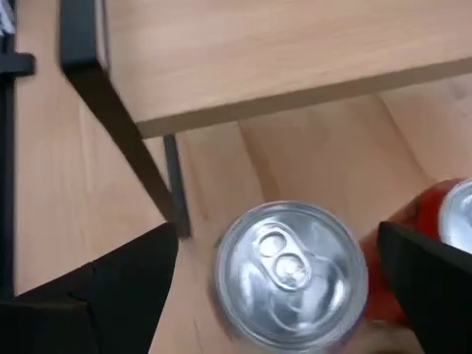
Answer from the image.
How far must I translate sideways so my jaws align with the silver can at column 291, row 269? Right by 5 mm.
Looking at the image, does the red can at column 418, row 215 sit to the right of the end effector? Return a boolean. True
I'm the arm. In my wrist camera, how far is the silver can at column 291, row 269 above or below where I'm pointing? Down by 19 mm.
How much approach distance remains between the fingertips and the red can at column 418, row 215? 28 mm.
